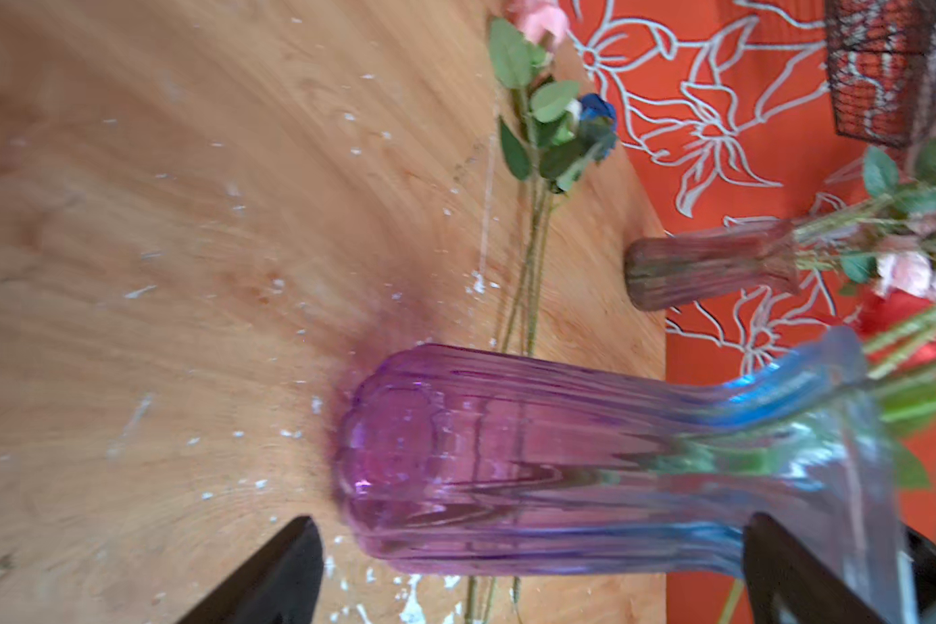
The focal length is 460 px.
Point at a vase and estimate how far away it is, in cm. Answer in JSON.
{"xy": [515, 466], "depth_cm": 18.4}
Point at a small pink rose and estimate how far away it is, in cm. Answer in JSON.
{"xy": [538, 15], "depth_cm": 40.4}
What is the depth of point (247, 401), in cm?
19.4
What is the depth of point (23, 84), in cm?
14.5
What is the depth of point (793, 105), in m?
0.647
